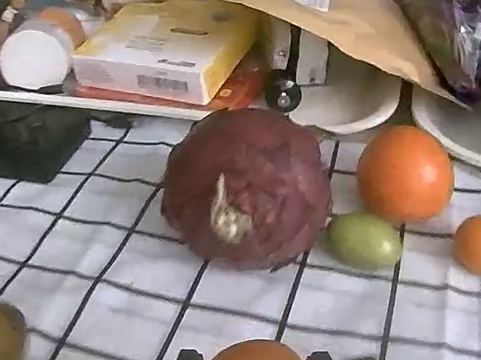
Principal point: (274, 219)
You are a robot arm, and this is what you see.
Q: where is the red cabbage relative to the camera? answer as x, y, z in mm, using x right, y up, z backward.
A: (-3, 13, -252)
